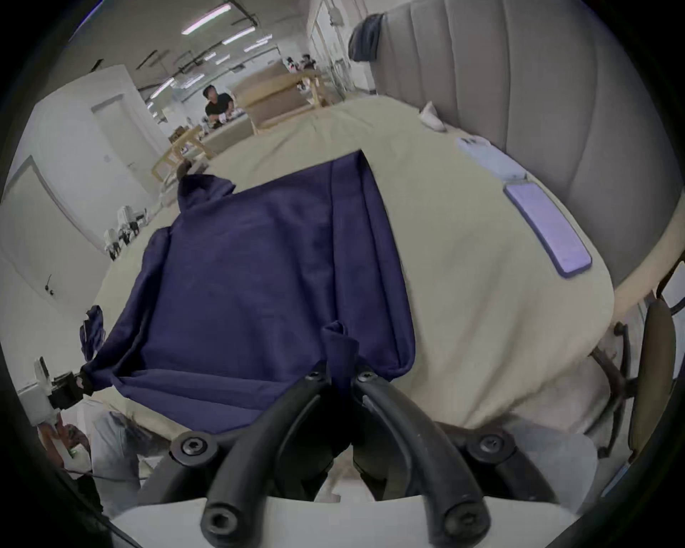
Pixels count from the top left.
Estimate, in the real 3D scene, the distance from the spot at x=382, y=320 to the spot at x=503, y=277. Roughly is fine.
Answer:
I get 14 centimetres.
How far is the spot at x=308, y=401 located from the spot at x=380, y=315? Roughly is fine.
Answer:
Close to 11 centimetres.
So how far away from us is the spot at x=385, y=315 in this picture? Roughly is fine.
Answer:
Roughly 17 centimetres.
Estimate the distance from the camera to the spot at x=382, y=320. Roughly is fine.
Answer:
Its depth is about 17 centimetres.
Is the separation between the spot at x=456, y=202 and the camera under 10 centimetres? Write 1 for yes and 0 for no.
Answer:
0
